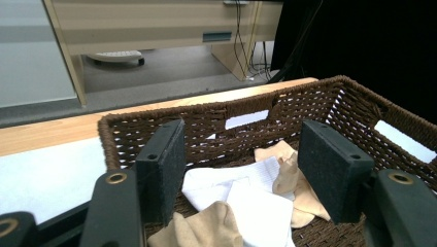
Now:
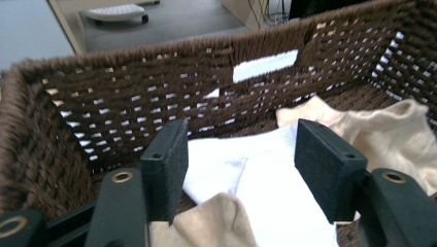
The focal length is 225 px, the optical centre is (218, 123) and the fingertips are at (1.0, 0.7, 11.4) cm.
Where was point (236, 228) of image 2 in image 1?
[226, 222]
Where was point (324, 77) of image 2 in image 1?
[287, 127]
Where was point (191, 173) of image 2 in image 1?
[193, 189]
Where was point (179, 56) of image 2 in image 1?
[193, 113]
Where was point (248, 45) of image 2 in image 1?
[236, 107]
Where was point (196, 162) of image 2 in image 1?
[197, 183]
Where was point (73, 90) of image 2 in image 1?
[128, 131]
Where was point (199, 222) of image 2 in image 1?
[200, 222]
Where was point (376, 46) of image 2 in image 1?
[323, 107]
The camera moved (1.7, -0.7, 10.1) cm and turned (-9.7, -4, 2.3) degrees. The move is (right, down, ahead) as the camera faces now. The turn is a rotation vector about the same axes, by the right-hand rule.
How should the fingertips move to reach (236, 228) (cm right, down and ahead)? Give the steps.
Same point in image 1: (226, 222)
Lens distortion: small
With the camera's turn undone = (226, 222) rotated by (9.7, 4, -2.3) degrees = (244, 179)
Disparity in y = 179 - 228 = -49 px
Pixels from centre = 179 - 123 = 56 px
Depth = (focal length * move down - pixels from centre * move ahead) / disparity = (225 * (-0.7) - 56 * 10.1) / (-49) = (-157.5 - 565.6) / (-49) = -723.1 / (-49) = 14.8 cm
Right of the camera = (x - centre x) * depth / focal length = (236 - 218) * 14.8 / 225 = 1.2 cm
Down from the camera = (y - centre y) * depth / focal length = (228 - 123) * 14.8 / 225 = 6.9 cm
From the fingertips = (right, down, depth) - fingertips = (1.2, 6.9, 14.8) - (1.0, 0.7, 11.4) = (0.2, 6.2, 3.4) cm
Would closing now pinch that exact spot? no
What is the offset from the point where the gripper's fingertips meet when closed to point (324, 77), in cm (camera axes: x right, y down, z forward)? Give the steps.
Same point in image 1: (287, 127)
Lens distortion: small
With the camera's turn undone = (287, 127) rotated by (9.7, 4, -2.3) degrees = (305, 85)
Disparity in x = 305 - 324 = -19 px
Pixels from centre = 305 - 218 = 87 px
Depth = (focal length * move right - pixels from centre * move ahead) / disparity = (225 * 1.7 - 87 * 10.1) / (-19) = (382.5 - 878.7) / (-19) = -496.2 / (-19) = 26.1 cm
Right of the camera = (x - centre x) * depth / focal length = (324 - 218) * 26.1 / 225 = 12.3 cm
Down from the camera = (y - centre y) * depth / focal length = (77 - 123) * 26.1 / 225 = -5.3 cm
From the fingertips = (right, down, depth) - fingertips = (12.3, -5.3, 26.1) - (1.0, 0.7, 11.4) = (11.3, -6.0, 14.7) cm
Would closing now pinch that exact spot? no
